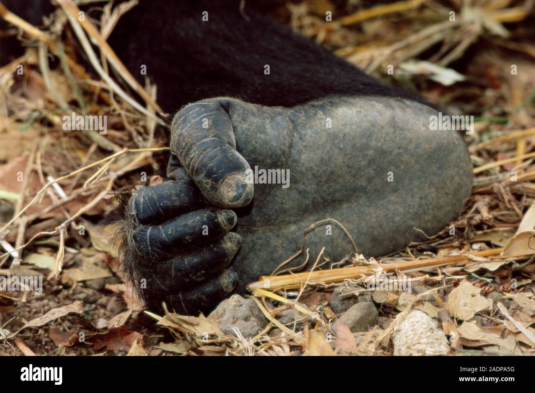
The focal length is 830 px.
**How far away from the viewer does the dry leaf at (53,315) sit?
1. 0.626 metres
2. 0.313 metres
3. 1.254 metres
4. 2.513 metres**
1.

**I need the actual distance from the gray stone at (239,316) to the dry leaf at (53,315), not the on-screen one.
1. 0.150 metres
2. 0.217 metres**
1.

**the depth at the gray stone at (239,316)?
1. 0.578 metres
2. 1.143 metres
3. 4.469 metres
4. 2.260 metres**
1.

